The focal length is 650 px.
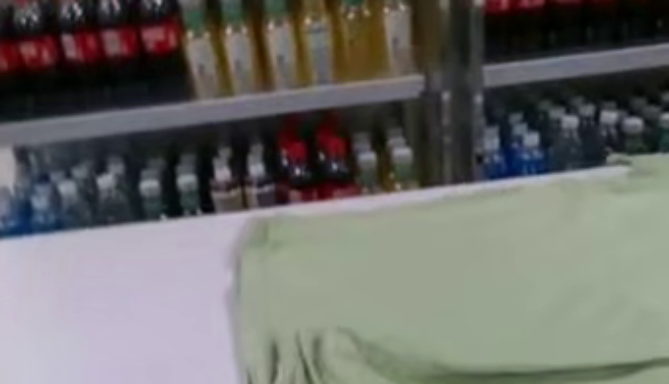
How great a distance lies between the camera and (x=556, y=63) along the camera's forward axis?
125.1cm

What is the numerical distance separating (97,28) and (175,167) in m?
0.338

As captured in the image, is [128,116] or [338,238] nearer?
[338,238]

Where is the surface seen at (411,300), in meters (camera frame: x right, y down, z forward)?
(0.049, 0.070, 0.413)

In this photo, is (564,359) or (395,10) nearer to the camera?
(564,359)

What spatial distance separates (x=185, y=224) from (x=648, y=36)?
3.599ft

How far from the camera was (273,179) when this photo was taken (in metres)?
1.310

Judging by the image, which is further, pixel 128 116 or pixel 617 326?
pixel 128 116

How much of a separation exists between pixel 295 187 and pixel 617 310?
953mm

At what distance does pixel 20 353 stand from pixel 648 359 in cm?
37.4

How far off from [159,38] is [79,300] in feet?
2.677

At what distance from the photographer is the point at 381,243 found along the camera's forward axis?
48.5 cm

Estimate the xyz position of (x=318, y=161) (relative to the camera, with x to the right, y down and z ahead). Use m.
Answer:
(-0.031, -0.058, 1.314)

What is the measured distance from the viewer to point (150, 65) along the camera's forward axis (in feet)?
3.967

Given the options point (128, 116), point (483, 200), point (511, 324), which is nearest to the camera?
point (511, 324)

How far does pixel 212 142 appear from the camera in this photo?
4.786 feet

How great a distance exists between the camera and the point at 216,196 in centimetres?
128.2

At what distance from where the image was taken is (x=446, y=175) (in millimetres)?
1247

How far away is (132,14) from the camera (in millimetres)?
1184

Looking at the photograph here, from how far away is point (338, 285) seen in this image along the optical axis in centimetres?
43.9

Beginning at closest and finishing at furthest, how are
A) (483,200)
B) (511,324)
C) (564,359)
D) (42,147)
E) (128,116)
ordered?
(564,359) < (511,324) < (483,200) < (128,116) < (42,147)

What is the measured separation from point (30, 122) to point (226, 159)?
36.8cm

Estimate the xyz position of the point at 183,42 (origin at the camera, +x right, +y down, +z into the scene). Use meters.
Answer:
(-0.272, -0.266, 1.201)
